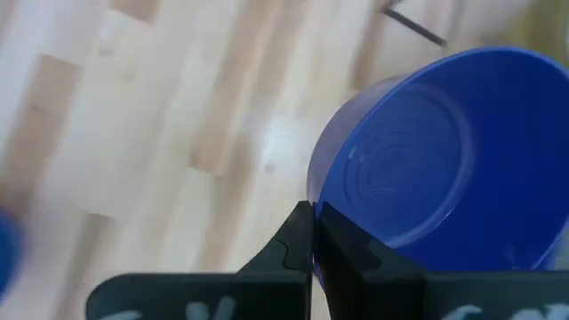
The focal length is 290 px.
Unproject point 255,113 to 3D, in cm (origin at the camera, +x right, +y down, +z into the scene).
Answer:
(-3.9, -6.2, 37.4)

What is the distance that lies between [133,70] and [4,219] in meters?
0.202

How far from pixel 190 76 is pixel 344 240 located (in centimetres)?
32.6

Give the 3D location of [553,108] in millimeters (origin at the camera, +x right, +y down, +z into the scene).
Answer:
(111, -22, 119)

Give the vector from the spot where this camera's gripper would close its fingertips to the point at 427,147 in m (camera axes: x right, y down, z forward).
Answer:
(0.059, -0.026, 0.032)

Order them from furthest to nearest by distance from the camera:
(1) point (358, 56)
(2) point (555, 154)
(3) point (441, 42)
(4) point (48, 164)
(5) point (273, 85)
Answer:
(3) point (441, 42) > (1) point (358, 56) > (5) point (273, 85) > (4) point (48, 164) > (2) point (555, 154)

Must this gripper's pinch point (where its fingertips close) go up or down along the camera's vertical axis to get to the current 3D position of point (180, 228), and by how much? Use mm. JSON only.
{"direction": "down", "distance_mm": 62}

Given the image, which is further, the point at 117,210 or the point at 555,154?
the point at 117,210

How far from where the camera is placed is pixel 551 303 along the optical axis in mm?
37

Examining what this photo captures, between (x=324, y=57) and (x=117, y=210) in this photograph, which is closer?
(x=117, y=210)

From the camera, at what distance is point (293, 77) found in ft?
1.279

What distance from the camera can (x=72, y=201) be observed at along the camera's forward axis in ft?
1.022

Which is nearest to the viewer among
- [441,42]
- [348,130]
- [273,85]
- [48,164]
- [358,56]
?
[348,130]

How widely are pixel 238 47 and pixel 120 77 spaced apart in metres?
0.142

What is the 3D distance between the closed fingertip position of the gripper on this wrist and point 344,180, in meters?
0.032

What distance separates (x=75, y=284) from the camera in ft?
1.033

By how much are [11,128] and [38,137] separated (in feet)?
0.079

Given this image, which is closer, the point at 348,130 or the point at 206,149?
the point at 348,130

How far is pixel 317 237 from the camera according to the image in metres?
0.091

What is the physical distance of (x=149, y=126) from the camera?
1.097ft

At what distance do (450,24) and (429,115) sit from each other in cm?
44.8

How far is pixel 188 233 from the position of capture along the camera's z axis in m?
0.352

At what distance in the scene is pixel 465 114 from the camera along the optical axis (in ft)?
0.442

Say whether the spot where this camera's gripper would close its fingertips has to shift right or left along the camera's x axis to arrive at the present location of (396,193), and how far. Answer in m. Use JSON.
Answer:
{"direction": "right", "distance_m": 0.046}

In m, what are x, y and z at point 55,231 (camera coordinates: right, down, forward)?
(-0.247, 0.075, 0.307)

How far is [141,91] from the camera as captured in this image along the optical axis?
330 mm

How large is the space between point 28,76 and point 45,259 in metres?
0.193
